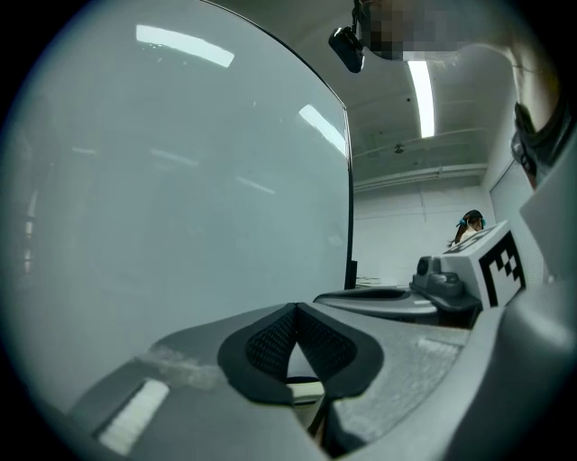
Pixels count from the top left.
Prompt: What's the 3D distance the spot at pixel (267, 106) to the spot at pixel (250, 234) in millimetres? Answer in a sentence.
Response: In the real scene, the spot at pixel (267, 106) and the spot at pixel (250, 234) are separated by 195 mm, point to point.

Prompt: What distance is the spot at pixel (250, 234) from the camera at in millimetres? Answer in a sentence.
Response: The distance between the camera and the spot at pixel (250, 234) comes out to 147 mm.

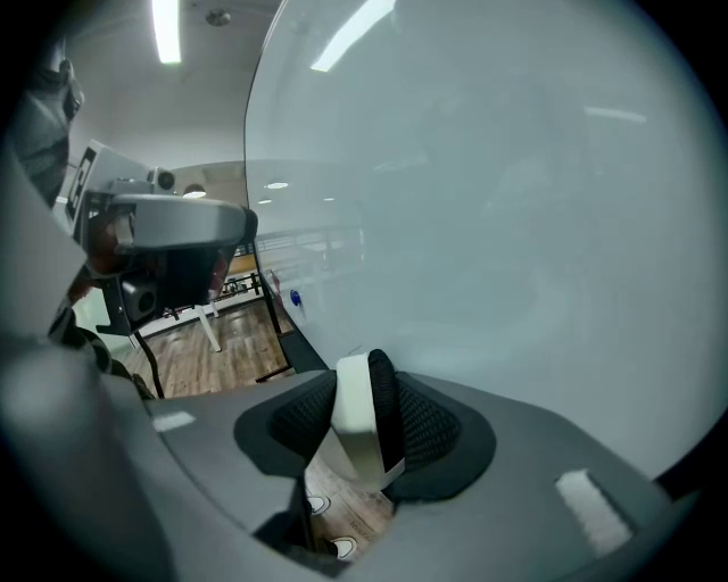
Prompt: What's the 3D distance the spot at pixel (240, 365) to the spot at pixel (242, 309) in millimetres? Answer in a sentence.
Response: In the real scene, the spot at pixel (240, 365) and the spot at pixel (242, 309) are separated by 1182 mm, point to point.

Prompt: What distance is the spot at pixel (437, 323) from the camera at in millimetres? Answer in a sentence.
Response: The distance between the camera and the spot at pixel (437, 323) comes out to 75 mm.

